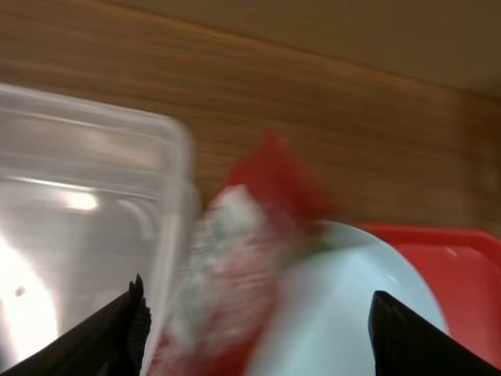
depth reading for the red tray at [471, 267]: 31.3 cm
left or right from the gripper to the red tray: right
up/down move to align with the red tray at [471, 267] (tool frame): down by 13.1 cm
